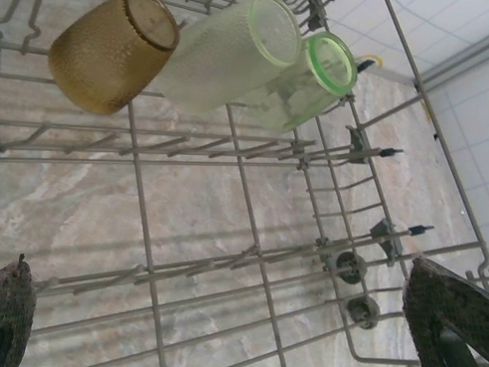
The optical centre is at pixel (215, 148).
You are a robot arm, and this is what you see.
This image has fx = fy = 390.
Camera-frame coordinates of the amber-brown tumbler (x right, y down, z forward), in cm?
[-7.6, -6.1, 26.6]
